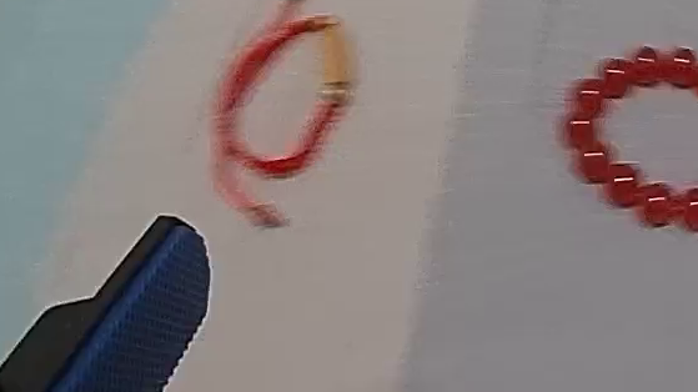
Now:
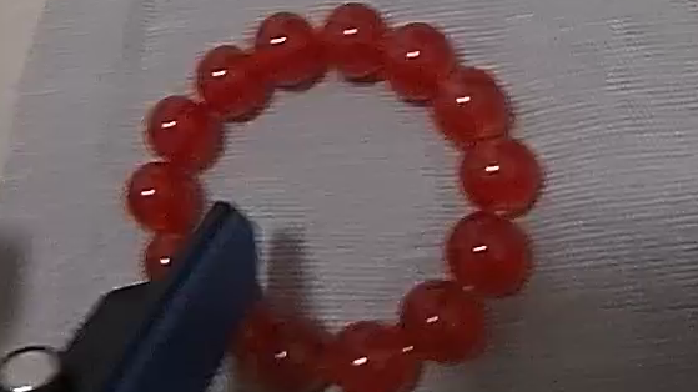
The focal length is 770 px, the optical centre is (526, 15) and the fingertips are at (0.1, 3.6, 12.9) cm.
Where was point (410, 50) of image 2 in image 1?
out of view
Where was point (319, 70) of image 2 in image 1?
[660, 78]
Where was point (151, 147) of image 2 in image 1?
[575, 103]
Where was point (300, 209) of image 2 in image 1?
[653, 142]
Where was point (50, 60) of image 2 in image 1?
[484, 55]
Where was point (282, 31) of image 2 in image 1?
[645, 55]
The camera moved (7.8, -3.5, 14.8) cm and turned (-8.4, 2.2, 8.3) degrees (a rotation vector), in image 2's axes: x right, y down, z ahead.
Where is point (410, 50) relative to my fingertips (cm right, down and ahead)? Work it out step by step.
Same point in image 1: out of view, so can't triangulate
Estimated depth ≈ 13.4 cm
Right of the camera = (x - centre x) · depth / focal length = (410 - 526) · 13.4 / 770 = -2.0 cm
Down from the camera = (y - centre y) · depth / focal length = (50 - 15) · 13.4 / 770 = 0.6 cm
From the fingertips = (right, down, depth) - fingertips = (-2.0, 0.6, 13.4) - (0.1, 3.6, 12.9) = (-2.1, -3.0, 0.5) cm
Would the fingertips close on that exact spot? no
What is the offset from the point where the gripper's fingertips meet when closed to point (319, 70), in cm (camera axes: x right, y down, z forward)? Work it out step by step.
Same point in image 1: (660, 78)
Lens distortion: small
Corrected for the turn = (660, 78) rotated by (8.4, -2.2, -8.3) degrees = (629, -53)
Shift in x = 629 - 319 = 310 px
Pixels from centre = 629 - 526 = 103 px
Depth = (focal length · move right - pixels from centre · move ahead) / shift = (770 · 7.8 - 103 · 14.8) / 310 = (6006 - 1524.4) / 310 = 4481.6 / 310 = 14.5 cm
Right of the camera = (x - centre x) · depth / focal length = (319 - 526) · 14.5 / 770 = -3.9 cm
Down from the camera = (y - centre y) · depth / focal length = (70 - 15) · 14.5 / 770 = 1.0 cm
From the fingertips = (right, down, depth) - fingertips = (-3.9, 1.0, 14.5) - (0.1, 3.6, 12.9) = (-4.0, -2.6, 1.6) cm
Would the fingertips close on that exact spot? no
